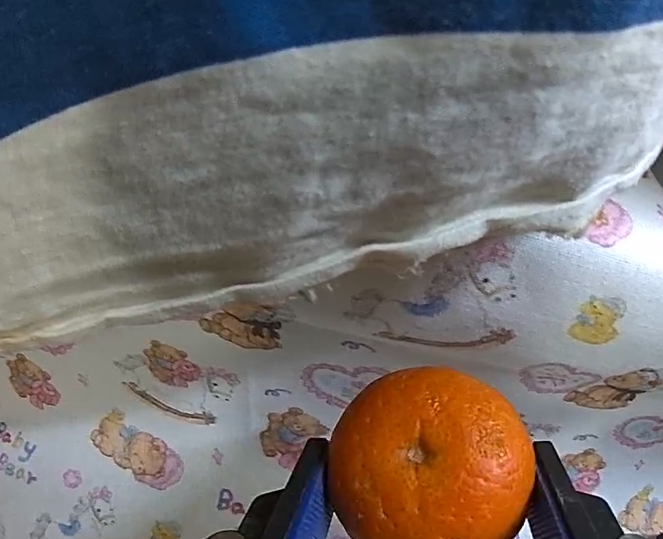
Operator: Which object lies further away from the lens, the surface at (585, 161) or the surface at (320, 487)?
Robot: the surface at (320, 487)
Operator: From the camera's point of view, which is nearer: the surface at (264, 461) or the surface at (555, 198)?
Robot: the surface at (555, 198)
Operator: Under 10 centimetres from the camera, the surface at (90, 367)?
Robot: no
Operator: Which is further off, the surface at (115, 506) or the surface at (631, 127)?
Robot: the surface at (115, 506)
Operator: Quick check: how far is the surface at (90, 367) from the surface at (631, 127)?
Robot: 20.4 centimetres
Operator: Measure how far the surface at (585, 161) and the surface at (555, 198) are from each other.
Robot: 1.0 centimetres
